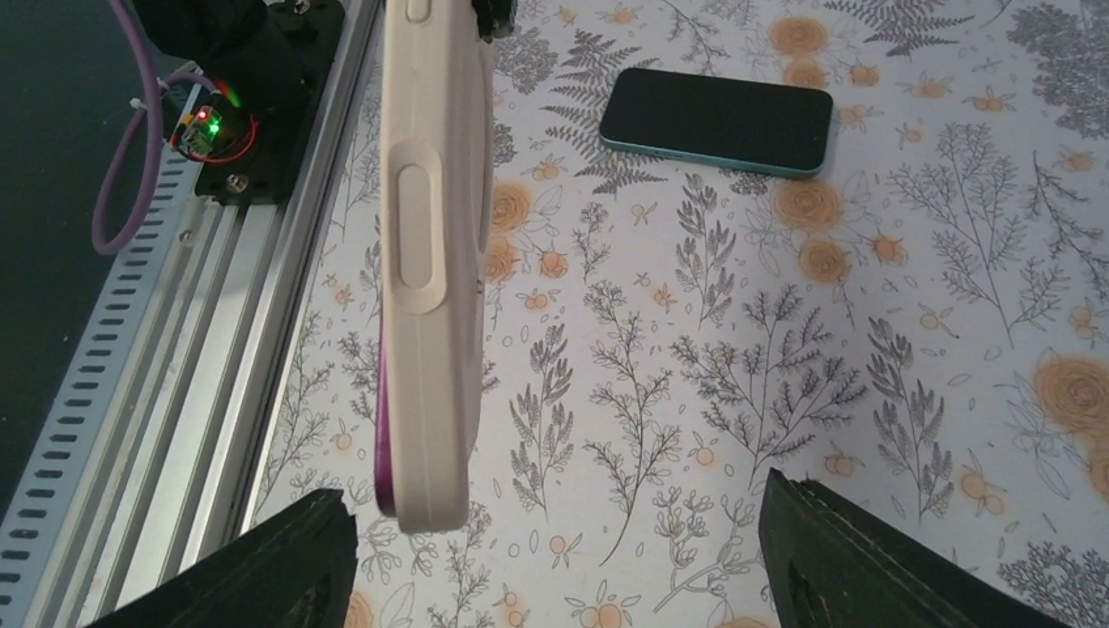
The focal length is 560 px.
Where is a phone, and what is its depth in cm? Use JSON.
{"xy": [710, 121], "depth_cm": 37.5}
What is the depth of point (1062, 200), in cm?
33.1
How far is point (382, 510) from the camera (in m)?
0.095
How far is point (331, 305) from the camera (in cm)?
36.3
